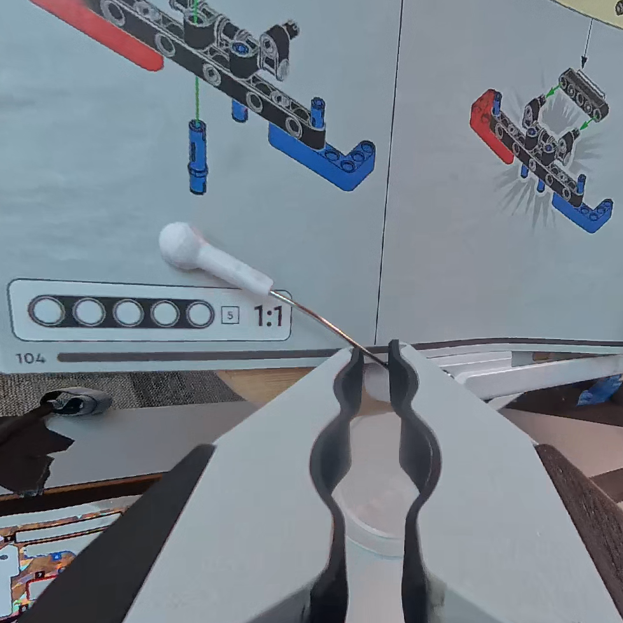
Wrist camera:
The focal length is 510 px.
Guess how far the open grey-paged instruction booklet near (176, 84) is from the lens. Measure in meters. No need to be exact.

Around 0.13m.

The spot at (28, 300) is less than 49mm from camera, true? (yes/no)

No

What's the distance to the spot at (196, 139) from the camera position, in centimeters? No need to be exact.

Close to 13cm.

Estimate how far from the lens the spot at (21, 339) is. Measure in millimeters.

121mm or so.

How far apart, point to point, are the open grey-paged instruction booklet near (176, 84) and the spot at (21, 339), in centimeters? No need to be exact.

I get 6cm.

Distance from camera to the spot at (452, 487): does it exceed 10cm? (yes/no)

No

